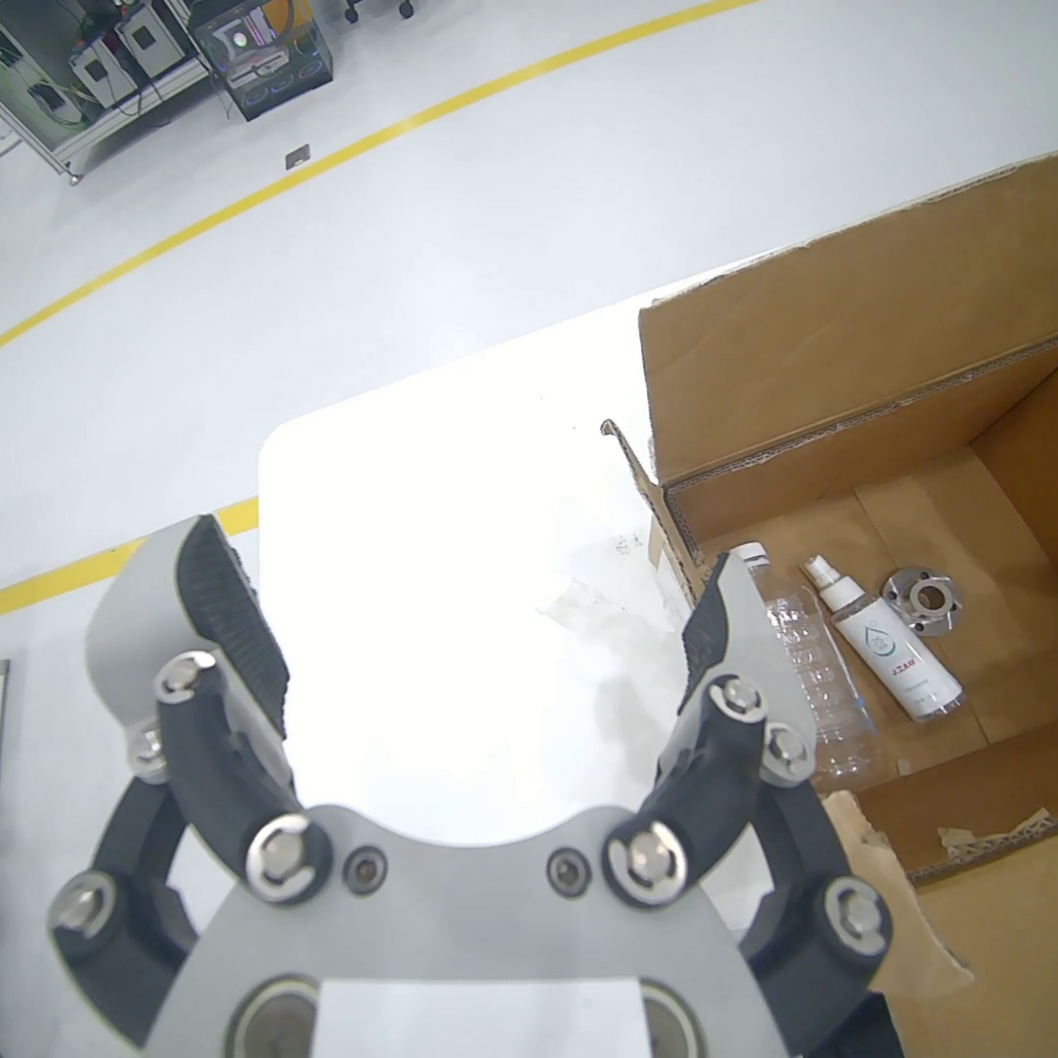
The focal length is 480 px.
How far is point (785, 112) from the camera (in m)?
1.353
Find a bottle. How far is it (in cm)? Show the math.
Location: (869, 622)
Edges: (859, 653), (900, 617)
Apparent span = sqrt((900 - 859)^2 + (653 - 617)^2) = 55 px
Real span ≈ 3.9 cm
Depth = focal length * real span / apparent span = 480 * 3.9 / 55 = 34.0 cm
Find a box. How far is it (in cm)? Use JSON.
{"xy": [913, 387], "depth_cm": 26.9}
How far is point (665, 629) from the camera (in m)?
0.422
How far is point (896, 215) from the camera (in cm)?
19.2
